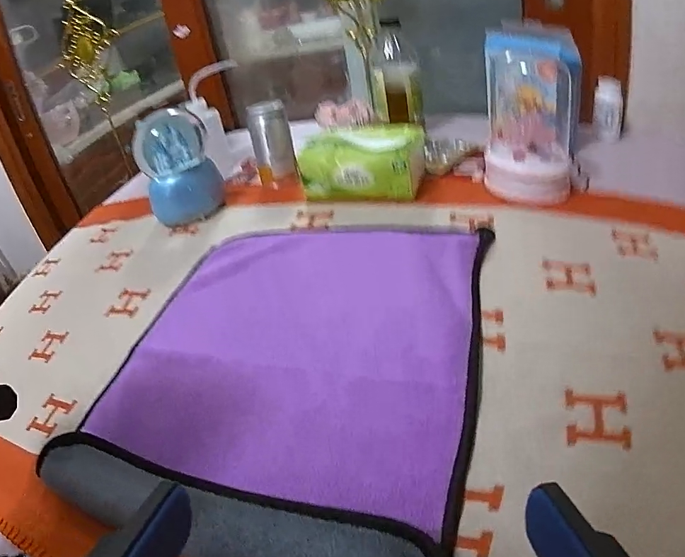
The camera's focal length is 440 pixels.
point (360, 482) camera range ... 22.7 cm
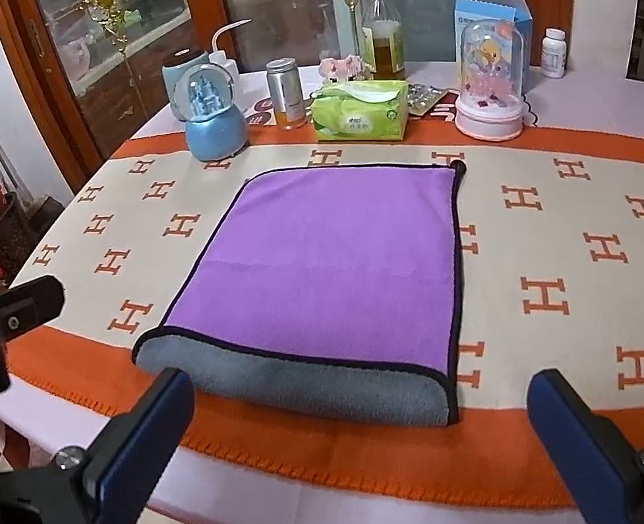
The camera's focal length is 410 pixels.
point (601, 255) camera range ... 36.0 cm
